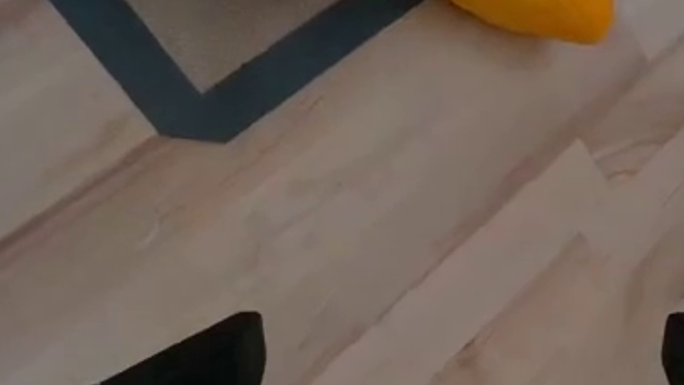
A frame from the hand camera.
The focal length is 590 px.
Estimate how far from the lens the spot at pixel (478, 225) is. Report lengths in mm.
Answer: 331 mm
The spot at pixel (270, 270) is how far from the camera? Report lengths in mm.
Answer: 296 mm
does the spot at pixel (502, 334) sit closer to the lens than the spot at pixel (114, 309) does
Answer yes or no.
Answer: No
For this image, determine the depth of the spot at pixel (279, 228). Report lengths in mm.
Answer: 298 mm
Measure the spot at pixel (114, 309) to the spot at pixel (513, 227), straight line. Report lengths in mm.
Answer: 214 mm
